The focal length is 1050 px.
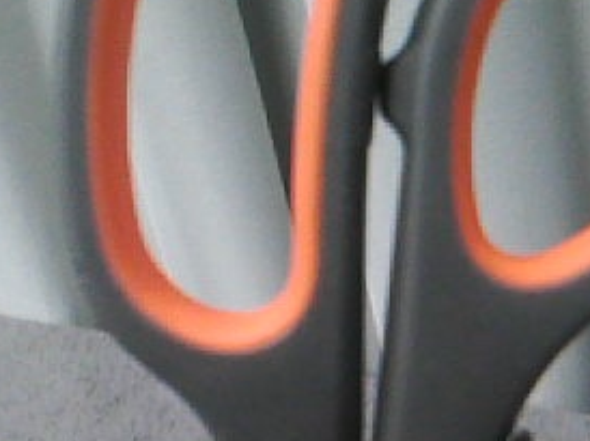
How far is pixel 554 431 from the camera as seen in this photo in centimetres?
42.8

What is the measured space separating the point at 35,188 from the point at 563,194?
301 mm

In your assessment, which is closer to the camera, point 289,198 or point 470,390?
point 470,390

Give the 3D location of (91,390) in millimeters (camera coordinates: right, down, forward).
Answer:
(-101, 85, 529)

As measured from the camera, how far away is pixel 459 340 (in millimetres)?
122

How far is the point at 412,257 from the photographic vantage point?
12.1 centimetres

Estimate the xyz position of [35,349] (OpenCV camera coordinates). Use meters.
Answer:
(-0.140, 0.070, 0.580)

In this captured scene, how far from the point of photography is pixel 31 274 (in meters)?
0.61

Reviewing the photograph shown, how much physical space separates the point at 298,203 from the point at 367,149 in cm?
1.0

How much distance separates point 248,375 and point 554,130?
0.33 metres

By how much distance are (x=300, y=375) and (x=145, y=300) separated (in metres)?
0.02

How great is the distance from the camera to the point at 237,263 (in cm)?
51.1

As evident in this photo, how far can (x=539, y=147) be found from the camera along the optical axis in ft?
1.40

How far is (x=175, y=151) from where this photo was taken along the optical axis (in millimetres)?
491

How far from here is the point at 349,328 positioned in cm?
12.0

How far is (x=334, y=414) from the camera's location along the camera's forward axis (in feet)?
0.39

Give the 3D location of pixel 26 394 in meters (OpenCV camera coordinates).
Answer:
(-0.134, 0.088, 0.536)
